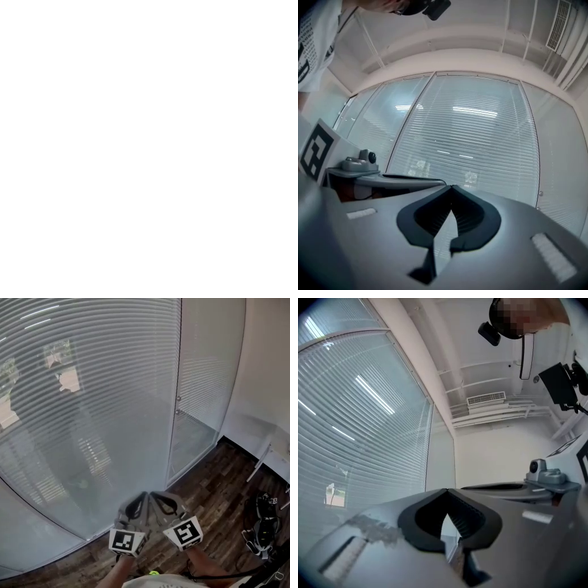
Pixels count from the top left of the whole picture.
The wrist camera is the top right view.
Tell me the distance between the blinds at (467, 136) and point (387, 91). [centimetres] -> Around 154.3 centimetres.
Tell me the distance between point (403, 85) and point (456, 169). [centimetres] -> Around 144.5 centimetres.
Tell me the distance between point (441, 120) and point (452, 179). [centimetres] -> Around 49.5 centimetres.
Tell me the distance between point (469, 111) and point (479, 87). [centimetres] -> Around 37.8 centimetres.
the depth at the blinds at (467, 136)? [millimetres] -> Around 640 millimetres.
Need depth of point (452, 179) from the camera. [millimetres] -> Around 559 millimetres.
